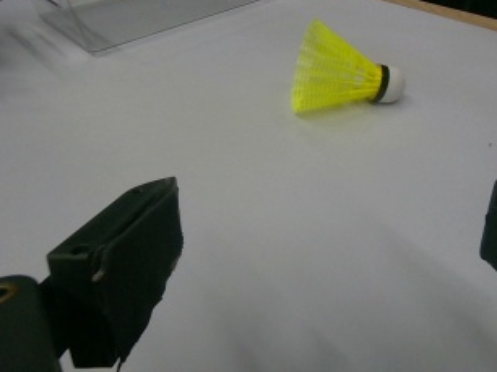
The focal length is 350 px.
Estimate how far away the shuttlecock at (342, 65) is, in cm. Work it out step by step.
True span: about 6.5 cm
Edge pixels: (296, 65), (385, 65)
Span in pixels = 385 - 296 = 89 px
Depth = focal length * true span / span in pixels = 350 * 6.5 / 89 = 25.6 cm
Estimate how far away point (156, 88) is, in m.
0.29
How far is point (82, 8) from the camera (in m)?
0.43
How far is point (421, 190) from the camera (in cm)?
20.5
